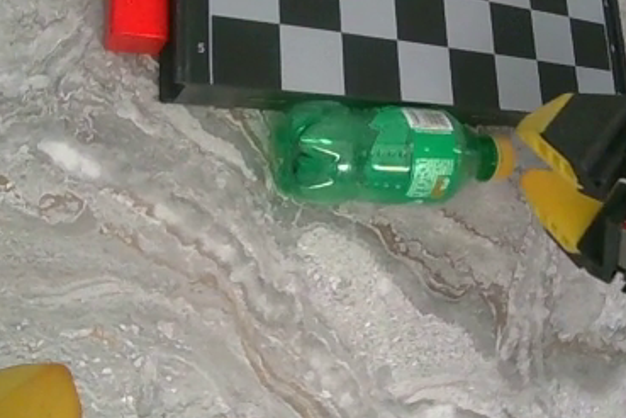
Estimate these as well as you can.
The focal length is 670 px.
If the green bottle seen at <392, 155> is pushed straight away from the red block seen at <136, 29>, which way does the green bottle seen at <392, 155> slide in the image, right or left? right
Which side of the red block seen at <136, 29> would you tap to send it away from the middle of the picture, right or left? right
